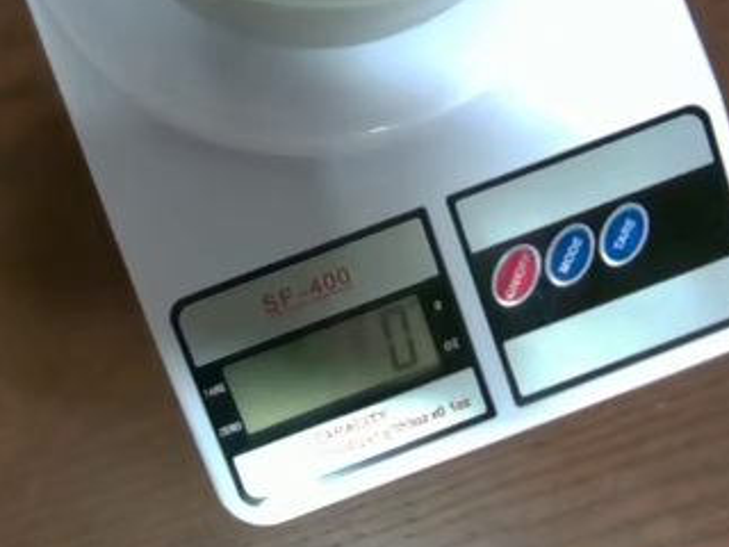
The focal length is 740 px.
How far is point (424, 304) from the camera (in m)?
0.18
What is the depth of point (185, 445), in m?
0.20
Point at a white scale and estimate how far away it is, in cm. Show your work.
Location: (431, 213)
Opposite edges: (122, 248), (698, 34)
Size in the image = sqrt((698 - 122)**2 + (248 - 34)**2) = 614 px
Actual size ~ 15.0 cm
Distance from the camera = focal length * actual size / size in the image = 740 * 15.0 / 614 = 18.1 cm
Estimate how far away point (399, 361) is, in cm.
18.4
